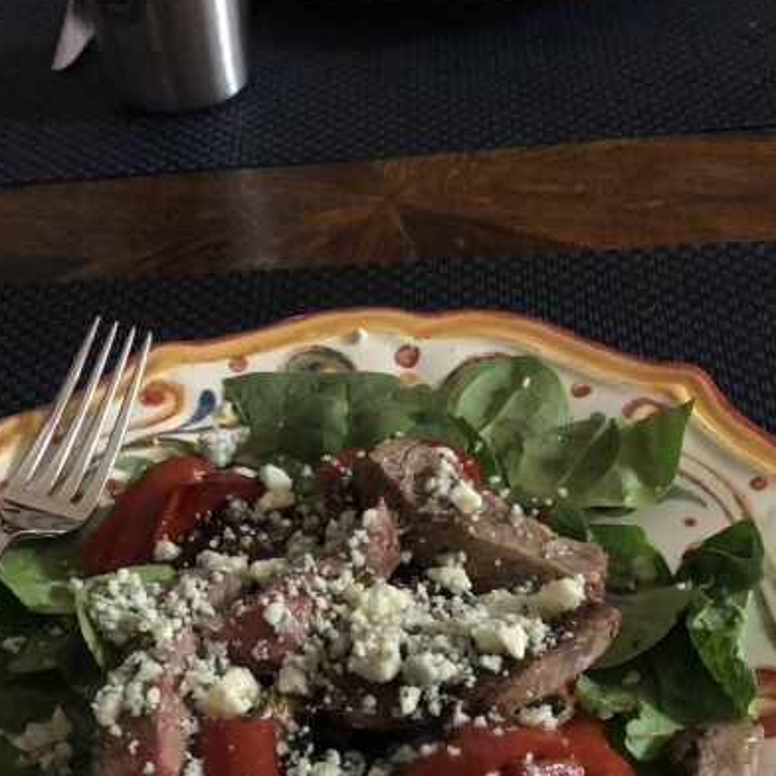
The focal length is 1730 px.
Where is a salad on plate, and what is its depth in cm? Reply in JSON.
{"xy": [361, 719], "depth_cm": 42.8}
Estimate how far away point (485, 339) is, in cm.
52.3
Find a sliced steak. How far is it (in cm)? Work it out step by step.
Position in the image: (476, 531)
Edge pixels: (355, 466), (602, 592)
Size in pixels = √((602 - 355)² + (592 - 466)²) = 277 px
Real size ≈ 7.3 cm
Distance = focal length × real size / size in pixels = 1730 × 7.3 / 277 = 45.6 cm
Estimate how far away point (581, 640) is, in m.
0.43
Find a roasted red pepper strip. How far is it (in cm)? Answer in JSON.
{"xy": [513, 771], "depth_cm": 41.0}
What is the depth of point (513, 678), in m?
0.42
